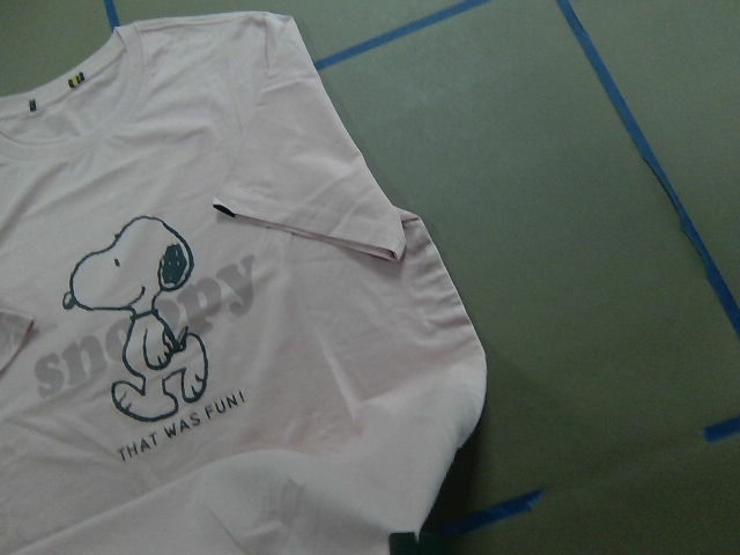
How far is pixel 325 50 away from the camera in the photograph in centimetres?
48.9

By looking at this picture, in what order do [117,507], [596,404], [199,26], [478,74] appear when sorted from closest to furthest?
[596,404] < [117,507] < [478,74] < [199,26]

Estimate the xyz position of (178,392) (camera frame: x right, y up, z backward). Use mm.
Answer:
(-155, -94, -430)

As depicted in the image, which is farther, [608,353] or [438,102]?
[438,102]

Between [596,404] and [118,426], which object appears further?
[118,426]

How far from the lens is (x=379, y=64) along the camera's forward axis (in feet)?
1.567

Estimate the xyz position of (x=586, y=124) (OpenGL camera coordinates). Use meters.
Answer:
(0.177, 0.124, -0.439)

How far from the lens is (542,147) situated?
1.439 ft

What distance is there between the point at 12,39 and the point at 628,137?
1.955 ft

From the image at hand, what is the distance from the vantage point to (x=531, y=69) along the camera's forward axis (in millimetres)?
457

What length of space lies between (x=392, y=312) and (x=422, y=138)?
152 mm

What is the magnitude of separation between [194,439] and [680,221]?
0.412m

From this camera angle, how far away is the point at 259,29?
1.652ft

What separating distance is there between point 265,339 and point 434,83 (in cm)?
26.2

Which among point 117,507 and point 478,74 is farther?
point 478,74

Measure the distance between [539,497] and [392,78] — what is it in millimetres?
359

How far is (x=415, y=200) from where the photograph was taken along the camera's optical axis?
17.41 inches

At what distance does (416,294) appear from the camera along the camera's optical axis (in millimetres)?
423

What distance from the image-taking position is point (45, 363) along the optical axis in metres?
0.448

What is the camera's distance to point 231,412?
42.0 cm

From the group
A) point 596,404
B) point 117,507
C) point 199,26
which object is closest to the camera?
point 596,404

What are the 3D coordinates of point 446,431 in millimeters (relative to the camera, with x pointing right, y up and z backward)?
(48, -100, -343)

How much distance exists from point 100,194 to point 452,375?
1.145 ft
